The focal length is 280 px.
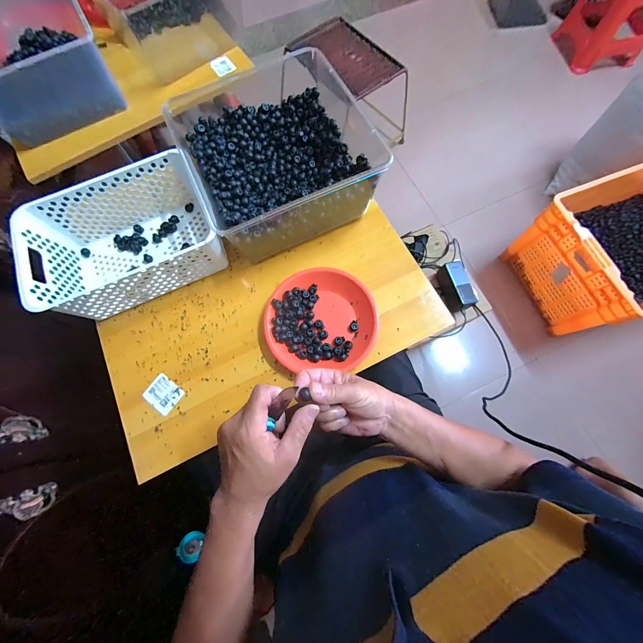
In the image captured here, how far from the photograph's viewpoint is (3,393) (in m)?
0.45

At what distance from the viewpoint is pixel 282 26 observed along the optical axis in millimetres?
1442

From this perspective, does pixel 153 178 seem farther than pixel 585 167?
No

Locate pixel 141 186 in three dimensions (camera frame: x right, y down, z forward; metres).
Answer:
(-0.334, -0.250, 0.511)

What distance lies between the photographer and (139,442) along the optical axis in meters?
0.46

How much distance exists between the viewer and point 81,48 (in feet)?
1.82

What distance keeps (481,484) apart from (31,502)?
0.64m

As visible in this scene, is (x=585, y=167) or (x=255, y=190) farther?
(x=585, y=167)

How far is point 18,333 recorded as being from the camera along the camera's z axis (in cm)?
48.8

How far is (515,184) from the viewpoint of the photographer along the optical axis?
1.23 metres

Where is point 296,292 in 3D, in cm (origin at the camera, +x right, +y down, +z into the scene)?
(-4.6, -5.3, 50.2)

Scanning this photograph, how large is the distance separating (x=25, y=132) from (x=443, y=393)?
1325 millimetres

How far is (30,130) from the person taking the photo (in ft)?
2.03

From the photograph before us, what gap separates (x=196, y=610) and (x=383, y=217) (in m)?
0.62

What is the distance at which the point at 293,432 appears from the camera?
0.961ft

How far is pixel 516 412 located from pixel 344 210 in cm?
97.0

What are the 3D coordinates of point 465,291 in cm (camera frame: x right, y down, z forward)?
(38.5, -8.1, 73.6)

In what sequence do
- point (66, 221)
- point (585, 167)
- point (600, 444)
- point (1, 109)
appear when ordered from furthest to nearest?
point (585, 167), point (600, 444), point (1, 109), point (66, 221)

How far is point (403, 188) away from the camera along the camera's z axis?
3.710ft

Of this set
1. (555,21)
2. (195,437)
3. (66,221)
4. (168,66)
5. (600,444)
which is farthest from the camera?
(555,21)

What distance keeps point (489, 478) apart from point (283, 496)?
0.946 feet

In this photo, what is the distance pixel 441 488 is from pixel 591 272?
2.685 feet
